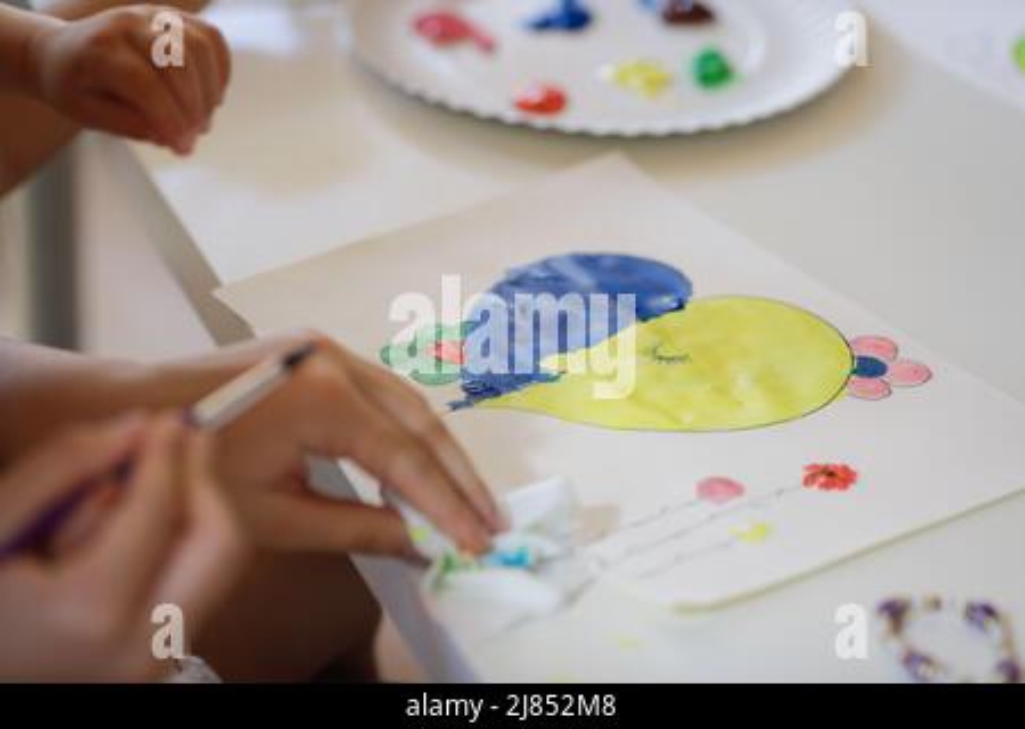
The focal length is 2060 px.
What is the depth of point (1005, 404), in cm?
66.3
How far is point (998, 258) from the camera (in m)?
0.74
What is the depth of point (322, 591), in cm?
83.2
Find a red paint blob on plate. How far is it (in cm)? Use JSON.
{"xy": [452, 30], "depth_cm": 86.7}
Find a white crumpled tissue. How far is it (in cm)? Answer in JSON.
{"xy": [509, 566], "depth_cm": 59.7}
